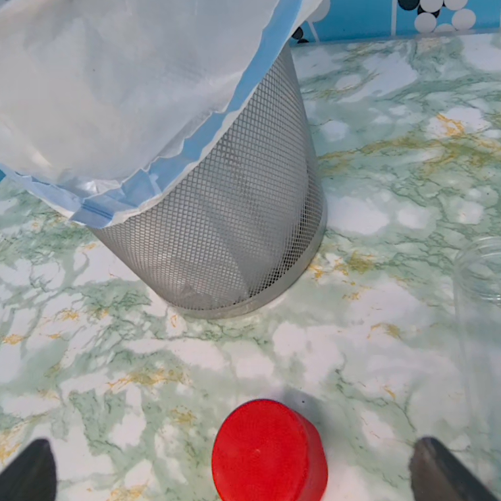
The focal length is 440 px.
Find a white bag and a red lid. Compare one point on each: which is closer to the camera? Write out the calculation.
White bag: pixel (89, 51), depth ≈ 18.3 cm
Red lid: pixel (269, 465), depth ≈ 26.5 cm
Comparison: 18.3 < 26.5
Closer: white bag
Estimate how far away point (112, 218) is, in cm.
24.0
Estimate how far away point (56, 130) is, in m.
0.199
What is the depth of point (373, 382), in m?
0.305
